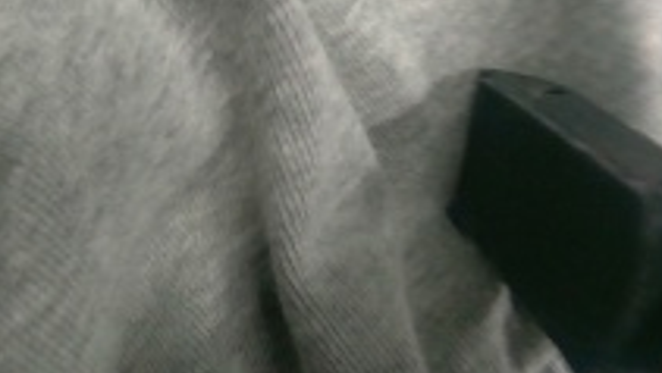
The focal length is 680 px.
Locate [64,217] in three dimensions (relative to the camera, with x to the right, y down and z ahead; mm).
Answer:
(-30, 4, 73)

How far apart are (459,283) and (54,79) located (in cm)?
6.7

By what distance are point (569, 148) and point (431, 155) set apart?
0.02m

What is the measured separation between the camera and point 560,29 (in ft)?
0.37

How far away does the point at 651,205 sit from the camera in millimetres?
80

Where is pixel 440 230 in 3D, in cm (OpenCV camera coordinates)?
(1.6, 0.7, 10.8)

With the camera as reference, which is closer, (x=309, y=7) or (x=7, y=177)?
(x=7, y=177)

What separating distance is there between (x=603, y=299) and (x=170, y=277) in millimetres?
51

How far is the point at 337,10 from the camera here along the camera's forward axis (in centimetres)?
9.3

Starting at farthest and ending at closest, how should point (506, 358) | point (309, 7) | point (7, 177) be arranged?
point (506, 358), point (309, 7), point (7, 177)

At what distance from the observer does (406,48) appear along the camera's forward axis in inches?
3.89

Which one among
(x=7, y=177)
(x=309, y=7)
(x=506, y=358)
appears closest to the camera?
(x=7, y=177)

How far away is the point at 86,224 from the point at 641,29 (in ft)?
0.29

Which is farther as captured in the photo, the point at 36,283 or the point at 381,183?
the point at 381,183

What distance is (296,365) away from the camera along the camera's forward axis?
9.4 cm

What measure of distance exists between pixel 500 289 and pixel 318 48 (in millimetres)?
49

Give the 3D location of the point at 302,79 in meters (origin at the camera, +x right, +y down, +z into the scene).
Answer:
(-0.004, -0.013, 0.084)

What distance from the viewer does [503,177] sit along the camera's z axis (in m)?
0.10

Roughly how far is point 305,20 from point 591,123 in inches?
1.55

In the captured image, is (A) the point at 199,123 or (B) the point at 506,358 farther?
(B) the point at 506,358

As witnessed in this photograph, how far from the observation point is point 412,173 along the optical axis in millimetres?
104

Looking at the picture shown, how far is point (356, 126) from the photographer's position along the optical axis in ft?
0.30

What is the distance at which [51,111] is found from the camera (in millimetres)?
71
